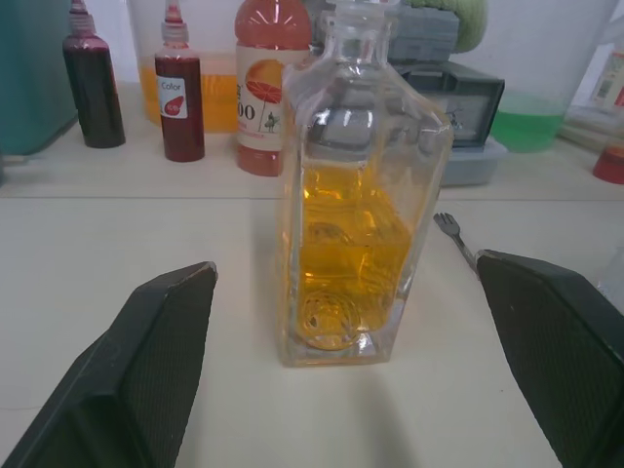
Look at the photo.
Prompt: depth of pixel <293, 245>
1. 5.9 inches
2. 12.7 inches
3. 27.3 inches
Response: 1.

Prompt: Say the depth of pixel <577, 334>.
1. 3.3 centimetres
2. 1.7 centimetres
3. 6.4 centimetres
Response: 3.

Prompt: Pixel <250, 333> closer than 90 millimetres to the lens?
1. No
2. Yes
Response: 1.

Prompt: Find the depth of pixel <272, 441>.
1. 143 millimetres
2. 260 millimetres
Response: 1.

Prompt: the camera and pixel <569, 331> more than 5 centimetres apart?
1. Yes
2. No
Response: 1.

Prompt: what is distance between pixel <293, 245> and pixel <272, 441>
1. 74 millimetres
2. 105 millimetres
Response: 1.

